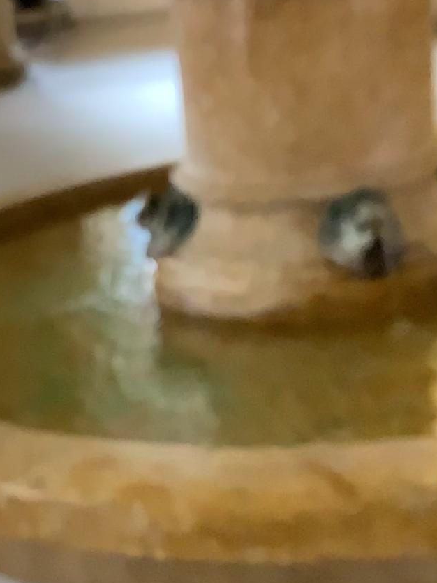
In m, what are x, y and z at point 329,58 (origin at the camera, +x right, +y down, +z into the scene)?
(0.18, -0.37, 1.91)

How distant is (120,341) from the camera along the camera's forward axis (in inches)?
89.2

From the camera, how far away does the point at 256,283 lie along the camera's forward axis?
6.45 feet

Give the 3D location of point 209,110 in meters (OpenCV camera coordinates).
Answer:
(-0.02, -0.30, 1.99)

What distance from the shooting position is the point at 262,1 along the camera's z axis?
188 centimetres

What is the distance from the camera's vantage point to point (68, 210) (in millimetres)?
2887

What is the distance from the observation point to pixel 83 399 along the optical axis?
2.11m

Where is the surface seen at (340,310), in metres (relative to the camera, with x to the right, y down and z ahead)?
(0.20, 0.03, 1.95)

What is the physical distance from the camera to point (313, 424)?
182 cm

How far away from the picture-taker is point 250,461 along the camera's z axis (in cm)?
135

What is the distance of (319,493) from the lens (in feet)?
4.31

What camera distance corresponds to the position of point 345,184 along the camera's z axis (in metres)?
1.97
